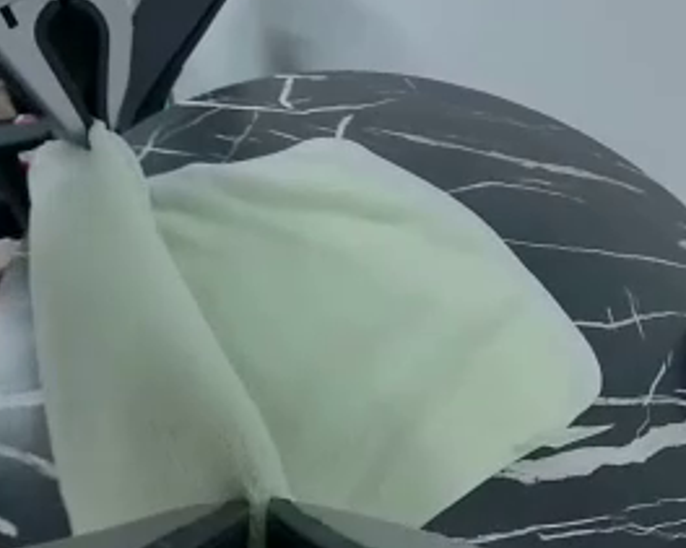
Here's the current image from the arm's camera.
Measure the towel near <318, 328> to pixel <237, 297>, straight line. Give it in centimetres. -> Approximately 5.0 centimetres
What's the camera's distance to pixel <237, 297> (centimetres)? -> Approximately 22.1 centimetres
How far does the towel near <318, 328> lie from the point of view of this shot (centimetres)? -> Approximately 21.7 centimetres
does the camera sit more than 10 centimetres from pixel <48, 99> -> Yes
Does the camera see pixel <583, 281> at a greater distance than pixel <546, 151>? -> No
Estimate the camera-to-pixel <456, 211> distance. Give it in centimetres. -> Approximately 31.2 centimetres
